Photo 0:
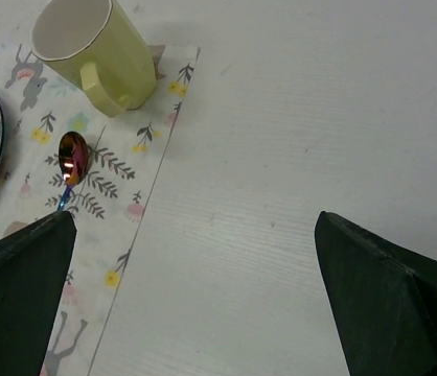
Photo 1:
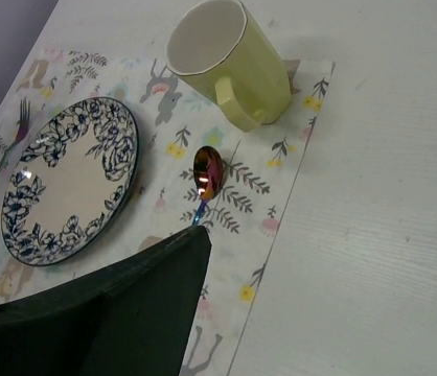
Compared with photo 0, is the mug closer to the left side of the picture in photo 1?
No.

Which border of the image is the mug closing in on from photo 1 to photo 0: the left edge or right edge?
Left edge.

